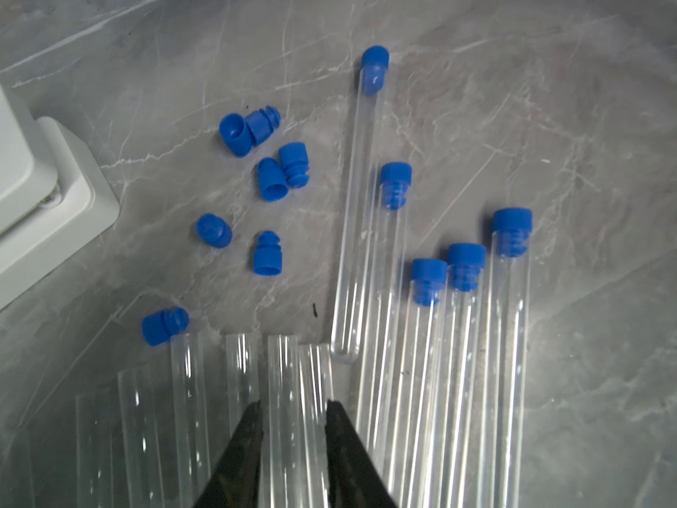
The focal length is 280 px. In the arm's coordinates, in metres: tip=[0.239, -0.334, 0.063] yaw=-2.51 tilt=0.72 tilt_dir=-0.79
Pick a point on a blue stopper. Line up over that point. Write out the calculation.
Blue stopper: pixel (166, 323)
Spot straight below the gripper: (313, 387)
Error right in the picture ≈ -0.074 m
Error up in the picture ≈ 0.031 m
Picture right, in the arm's axes = (cos(yaw), sin(yaw)) = (cos(-2.51), sin(-2.51)) = (-0.807, -0.590)
Picture up, in the arm's axes = (-sin(yaw), cos(yaw)) = (0.590, -0.807)
Move = error right × picture right + error up × picture up = -0.074 × (-0.807, -0.590) + 0.031 × (0.590, -0.807) = (0.078, 0.019) m
Target = tip + move = (0.239, -0.334) + (0.078, 0.019) = (0.317, -0.315) m
Length of the move = √(0.078² + 0.019²) = 0.080 m
Lined up before moving (within 0.02 m)? 0.080 ≥ 0.02, so no
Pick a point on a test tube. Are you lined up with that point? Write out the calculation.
Test tube: pixel (355, 240)
Spot straight below the gripper: (313, 387)
Error right in the picture ≈ 0.025 m
Error up in the picture ≈ 0.071 m
Picture right, in the arm's axes = (cos(yaw), sin(yaw)) = (cos(-2.51), sin(-2.51)) = (-0.807, -0.590)
Picture up, in the arm's axes = (-sin(yaw), cos(yaw)) = (0.590, -0.807)
Move = error right × picture right + error up × picture up = 0.025 × (-0.807, -0.590) + 0.071 × (0.590, -0.807) = (0.022, -0.072) m
Target = tip + move = (0.239, -0.334) + (0.022, -0.072) = (0.261, -0.406) m
Length of the move = √(0.022² + (-0.072)²) = 0.075 m
Lined up (within 0.02 m)? 0.075 ≥ 0.02, so no
